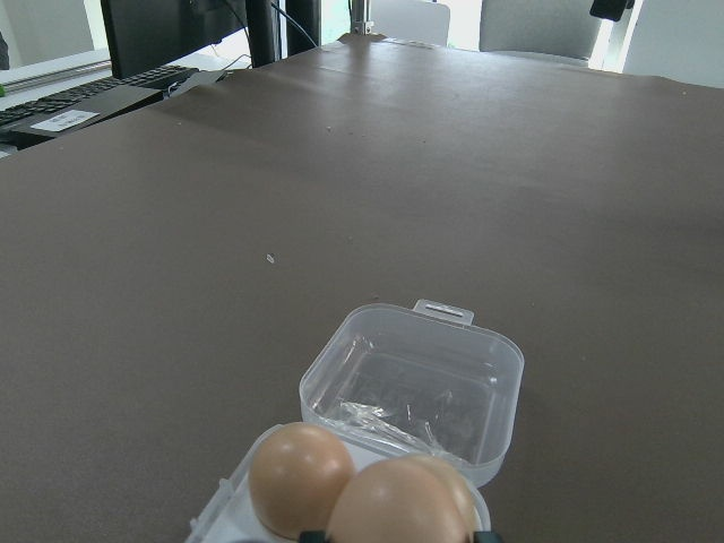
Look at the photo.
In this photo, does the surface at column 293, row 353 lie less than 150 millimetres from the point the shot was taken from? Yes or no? no
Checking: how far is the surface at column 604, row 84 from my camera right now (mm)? about 845 millimetres
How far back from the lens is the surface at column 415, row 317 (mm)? about 313 millimetres
